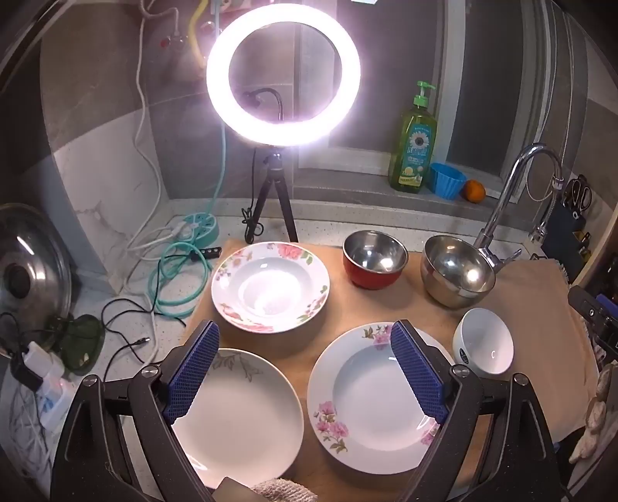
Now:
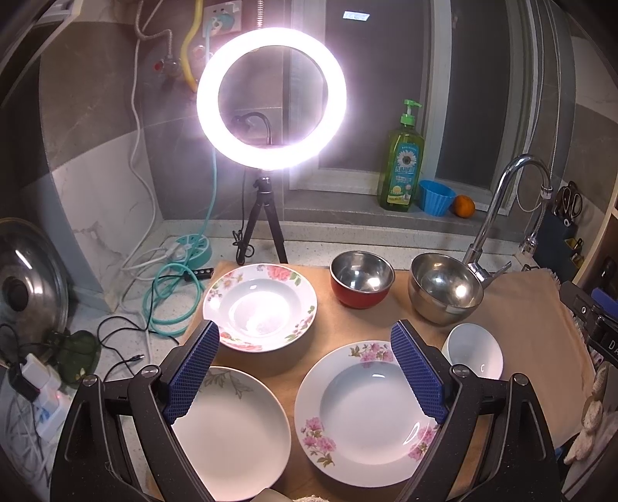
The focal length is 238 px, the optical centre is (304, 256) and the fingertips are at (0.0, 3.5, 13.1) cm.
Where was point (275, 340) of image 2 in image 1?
[286, 320]
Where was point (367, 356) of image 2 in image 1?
[381, 338]
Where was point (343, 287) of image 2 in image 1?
[357, 267]
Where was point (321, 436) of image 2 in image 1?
[334, 421]
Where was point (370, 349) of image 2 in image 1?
[384, 331]
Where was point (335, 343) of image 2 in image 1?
[348, 323]
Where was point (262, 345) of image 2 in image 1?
[273, 326]
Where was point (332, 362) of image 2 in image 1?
[345, 344]
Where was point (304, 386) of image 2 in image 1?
[317, 368]
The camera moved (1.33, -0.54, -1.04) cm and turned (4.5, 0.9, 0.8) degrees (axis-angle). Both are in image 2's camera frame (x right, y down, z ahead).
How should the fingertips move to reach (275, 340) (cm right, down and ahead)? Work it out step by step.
Match in image 1: (286, 320)
Lens distortion: small
Corrected for the turn = (286, 320) rotated by (-4.5, -0.9, -0.8) degrees = (283, 341)
Disparity in x = 283 - 275 = 8 px, too small to triangulate
Estimated depth ≈ 31.6 cm
Right of the camera ≈ -4.2 cm
Down from the camera ≈ 11.6 cm
From the fingertips = (right, down, depth) - fingertips = (-4.2, 11.6, 31.6) - (0.0, 3.5, 13.1) = (-4.2, 8.1, 18.5) cm
Is that point where the fingertips would close? no
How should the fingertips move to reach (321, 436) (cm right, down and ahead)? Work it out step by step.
Match in image 1: (334, 421)
Lens distortion: too large to triangulate
Estimated depth ≈ 20.9 cm
Right of the camera ≈ 1.8 cm
Down from the camera ≈ 20.1 cm
From the fingertips = (right, down, depth) - fingertips = (1.8, 20.1, 20.9) - (0.0, 3.5, 13.1) = (1.8, 16.6, 7.8) cm
Is that point where the fingertips would close? no
